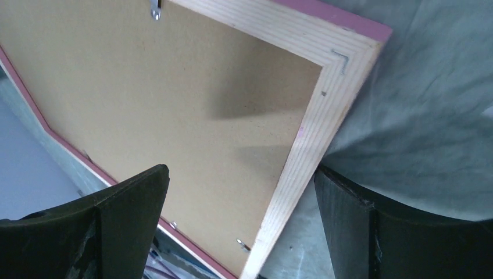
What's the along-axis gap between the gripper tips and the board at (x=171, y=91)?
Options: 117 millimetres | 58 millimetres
58 millimetres
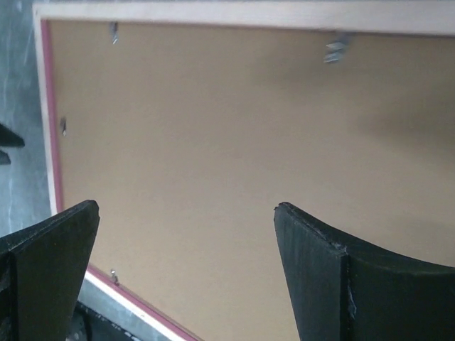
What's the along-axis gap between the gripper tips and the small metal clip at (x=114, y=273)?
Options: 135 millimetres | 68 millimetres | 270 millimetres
68 millimetres
